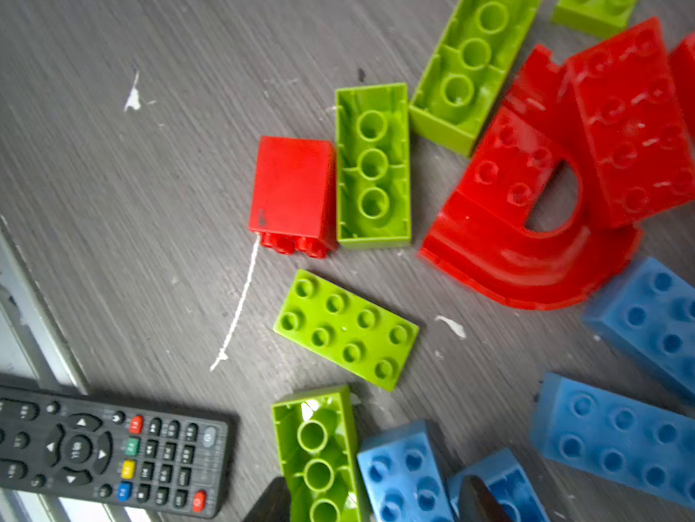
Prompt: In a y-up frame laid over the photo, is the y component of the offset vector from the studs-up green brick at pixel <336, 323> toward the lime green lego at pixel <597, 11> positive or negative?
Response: Positive.

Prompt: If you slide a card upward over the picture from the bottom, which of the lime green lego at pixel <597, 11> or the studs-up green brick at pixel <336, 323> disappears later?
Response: The lime green lego.

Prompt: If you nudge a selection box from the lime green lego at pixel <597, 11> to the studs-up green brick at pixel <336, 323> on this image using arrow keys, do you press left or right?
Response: Left.

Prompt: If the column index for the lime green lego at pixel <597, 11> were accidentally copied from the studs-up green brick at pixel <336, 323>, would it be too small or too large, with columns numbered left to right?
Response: Too small.

